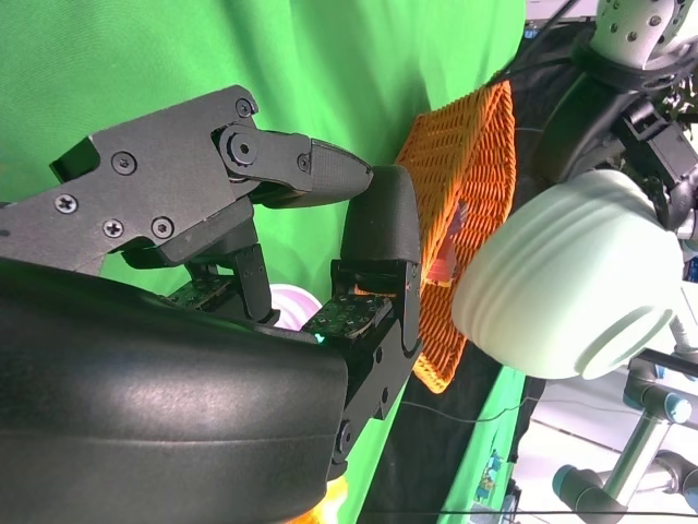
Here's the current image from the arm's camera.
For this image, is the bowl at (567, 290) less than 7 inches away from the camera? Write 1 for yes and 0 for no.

0

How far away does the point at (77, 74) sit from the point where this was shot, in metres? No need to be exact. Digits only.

0.16

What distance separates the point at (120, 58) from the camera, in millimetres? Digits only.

171

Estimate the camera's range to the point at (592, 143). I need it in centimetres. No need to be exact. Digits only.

31

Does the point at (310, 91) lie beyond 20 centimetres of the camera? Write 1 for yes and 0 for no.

1

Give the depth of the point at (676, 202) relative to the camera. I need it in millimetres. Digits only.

306

